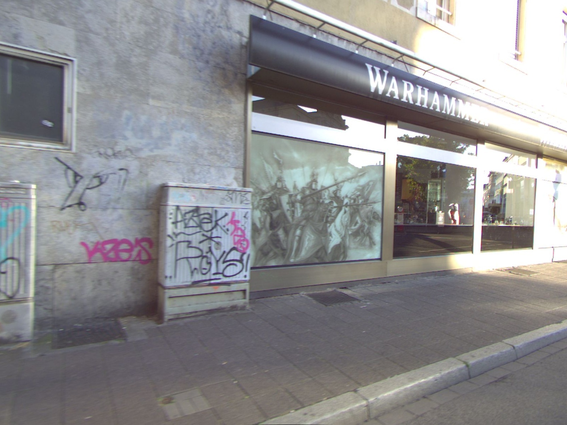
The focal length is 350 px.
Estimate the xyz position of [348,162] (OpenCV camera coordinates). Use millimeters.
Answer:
(1138, -844, 6083)

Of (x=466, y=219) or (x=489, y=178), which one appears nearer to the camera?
(x=466, y=219)

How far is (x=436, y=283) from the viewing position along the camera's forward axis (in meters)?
6.53

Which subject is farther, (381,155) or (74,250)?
(381,155)

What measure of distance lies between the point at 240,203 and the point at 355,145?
2.54 metres

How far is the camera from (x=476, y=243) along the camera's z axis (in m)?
8.15

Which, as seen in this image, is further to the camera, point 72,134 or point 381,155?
point 381,155

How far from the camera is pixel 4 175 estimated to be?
11.9 ft

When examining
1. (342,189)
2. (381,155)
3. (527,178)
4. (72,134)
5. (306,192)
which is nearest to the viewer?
(72,134)

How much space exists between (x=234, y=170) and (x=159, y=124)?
114 centimetres

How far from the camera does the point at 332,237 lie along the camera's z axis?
598 cm

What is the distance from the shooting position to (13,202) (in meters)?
3.37

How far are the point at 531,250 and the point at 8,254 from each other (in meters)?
11.9

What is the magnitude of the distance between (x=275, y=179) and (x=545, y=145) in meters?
7.95

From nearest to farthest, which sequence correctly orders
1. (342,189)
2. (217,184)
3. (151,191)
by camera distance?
(151,191) → (217,184) → (342,189)

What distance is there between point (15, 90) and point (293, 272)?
161 inches

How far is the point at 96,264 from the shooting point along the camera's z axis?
4.05m

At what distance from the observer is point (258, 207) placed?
5.19 metres

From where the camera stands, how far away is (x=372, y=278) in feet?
21.2

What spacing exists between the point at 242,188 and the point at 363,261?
114 inches

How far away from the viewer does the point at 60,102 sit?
12.7 ft

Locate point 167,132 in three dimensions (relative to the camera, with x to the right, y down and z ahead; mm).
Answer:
(-1473, -978, 4470)

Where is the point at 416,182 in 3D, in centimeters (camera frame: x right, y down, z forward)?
(604, -133, 1575)
